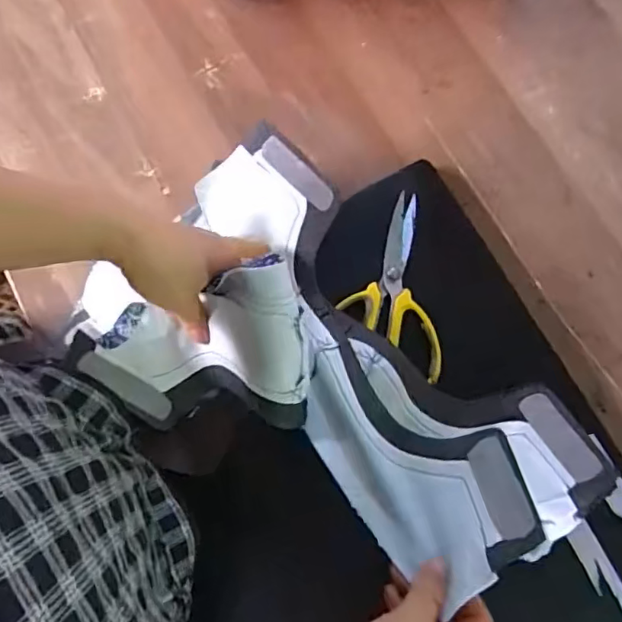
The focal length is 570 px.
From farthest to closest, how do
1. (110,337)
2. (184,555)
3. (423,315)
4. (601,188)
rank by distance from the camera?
1. (601,188)
2. (423,315)
3. (110,337)
4. (184,555)

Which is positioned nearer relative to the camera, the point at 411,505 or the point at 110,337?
the point at 411,505

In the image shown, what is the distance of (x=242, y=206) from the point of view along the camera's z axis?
490 millimetres

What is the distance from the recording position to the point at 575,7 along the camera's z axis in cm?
58.1

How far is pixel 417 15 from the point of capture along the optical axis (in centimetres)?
58.1

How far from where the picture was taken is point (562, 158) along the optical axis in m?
0.543

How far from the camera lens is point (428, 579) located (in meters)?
0.368

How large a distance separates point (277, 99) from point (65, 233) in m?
0.291

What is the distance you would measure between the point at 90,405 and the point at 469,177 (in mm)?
390

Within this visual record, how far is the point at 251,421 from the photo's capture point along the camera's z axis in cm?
46.6

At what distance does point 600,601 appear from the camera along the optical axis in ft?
1.452

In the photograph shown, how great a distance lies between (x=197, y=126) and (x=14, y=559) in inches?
18.59

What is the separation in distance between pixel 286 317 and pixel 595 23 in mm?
471

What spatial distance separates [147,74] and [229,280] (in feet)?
0.998

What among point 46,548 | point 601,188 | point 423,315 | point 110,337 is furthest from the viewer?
point 601,188

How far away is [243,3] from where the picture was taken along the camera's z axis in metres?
0.587

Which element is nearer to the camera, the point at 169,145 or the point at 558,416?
the point at 558,416

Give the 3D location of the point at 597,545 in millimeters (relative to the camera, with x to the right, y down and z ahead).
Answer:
(229, 187, 456)

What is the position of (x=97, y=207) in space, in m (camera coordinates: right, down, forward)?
(-0.130, -0.063, 0.348)

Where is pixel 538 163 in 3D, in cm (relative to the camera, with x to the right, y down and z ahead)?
(21.5, -13.9, 53.9)

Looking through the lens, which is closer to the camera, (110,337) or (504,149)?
(110,337)

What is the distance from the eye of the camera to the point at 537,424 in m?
0.448

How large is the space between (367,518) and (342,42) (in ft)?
1.489
